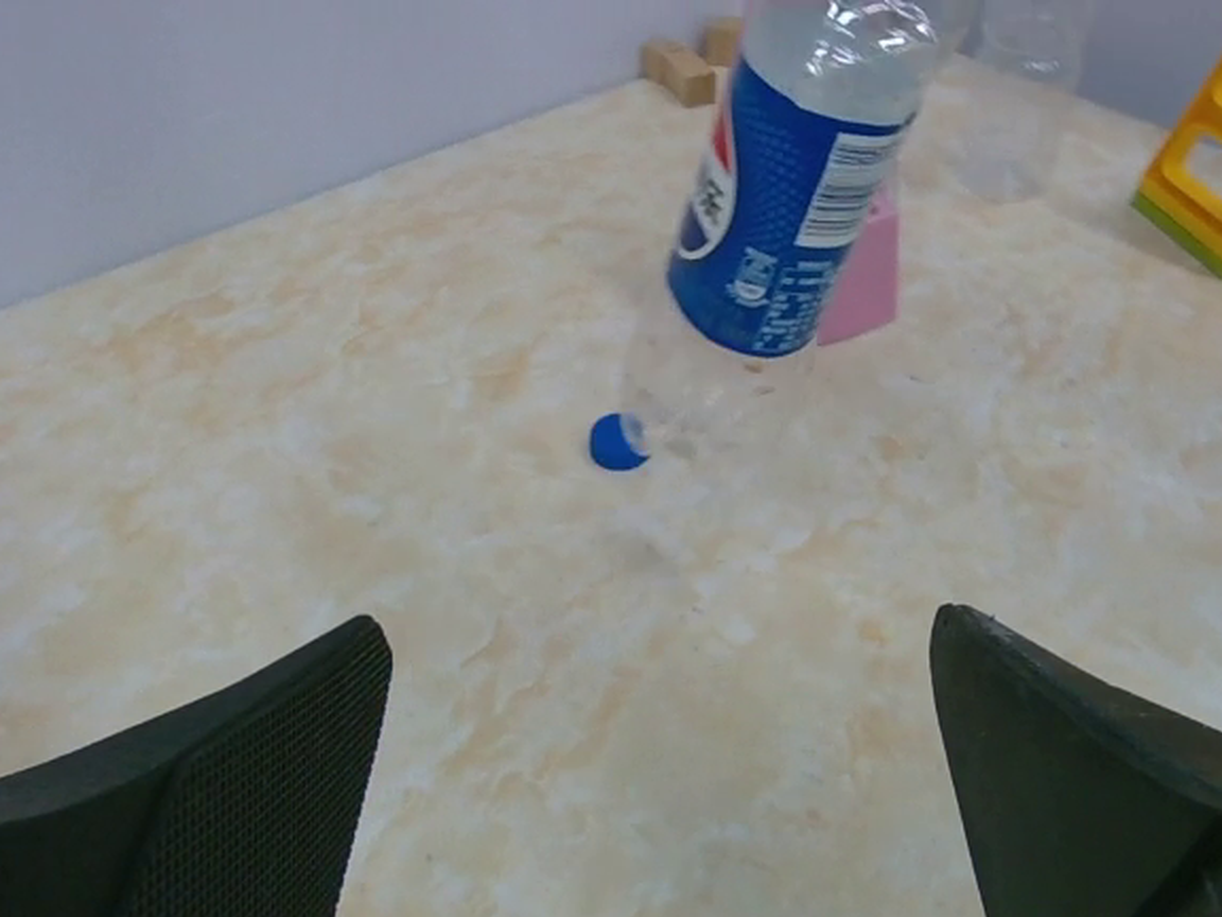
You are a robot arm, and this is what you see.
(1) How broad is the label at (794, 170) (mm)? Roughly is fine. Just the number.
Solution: 45
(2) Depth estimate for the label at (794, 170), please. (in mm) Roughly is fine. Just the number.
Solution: 230
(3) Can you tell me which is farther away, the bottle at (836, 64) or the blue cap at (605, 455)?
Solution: blue cap
